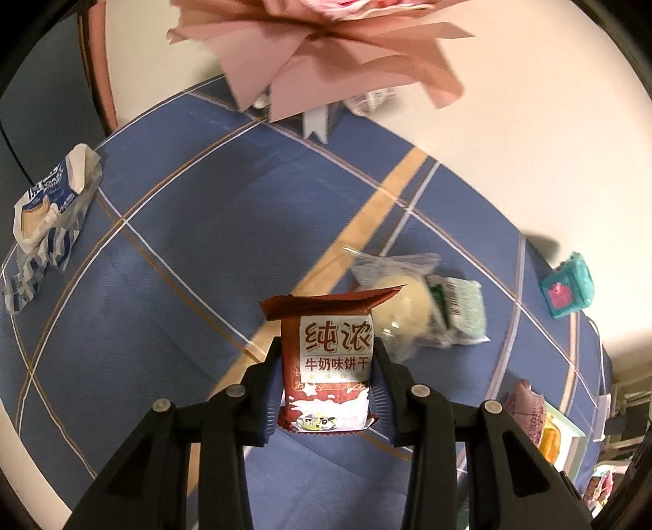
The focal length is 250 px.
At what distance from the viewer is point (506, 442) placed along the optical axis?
4.8 centimetres

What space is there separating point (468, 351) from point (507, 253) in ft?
0.591

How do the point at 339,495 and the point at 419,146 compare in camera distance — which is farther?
the point at 419,146

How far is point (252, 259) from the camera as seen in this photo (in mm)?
214

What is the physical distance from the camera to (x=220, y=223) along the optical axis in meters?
0.220

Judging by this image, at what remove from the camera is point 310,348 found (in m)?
0.100

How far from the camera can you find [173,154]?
9.51 inches

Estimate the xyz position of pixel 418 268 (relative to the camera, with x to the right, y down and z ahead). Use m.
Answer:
(0.078, -0.010, 0.199)

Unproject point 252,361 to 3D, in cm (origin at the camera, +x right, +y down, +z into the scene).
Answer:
(-5.6, 6.3, 18.2)

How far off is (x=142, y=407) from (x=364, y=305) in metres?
0.194

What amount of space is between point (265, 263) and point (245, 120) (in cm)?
22.8

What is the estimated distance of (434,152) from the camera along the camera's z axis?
0.335 meters

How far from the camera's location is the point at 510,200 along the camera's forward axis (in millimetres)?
311

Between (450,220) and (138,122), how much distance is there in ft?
1.624

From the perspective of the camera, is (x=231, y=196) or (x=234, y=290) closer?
(x=234, y=290)

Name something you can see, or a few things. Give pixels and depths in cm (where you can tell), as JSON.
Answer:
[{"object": "clear-wrapped round cake", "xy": [401, 304]}, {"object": "blue plaid desk", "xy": [171, 228], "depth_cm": 20.7}, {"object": "red milk-biscuit packet", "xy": [332, 359], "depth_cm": 10.0}, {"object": "blue tablecloth", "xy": [171, 253], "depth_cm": 19.9}]

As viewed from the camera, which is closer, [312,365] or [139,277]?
[312,365]

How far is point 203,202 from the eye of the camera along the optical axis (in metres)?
0.225
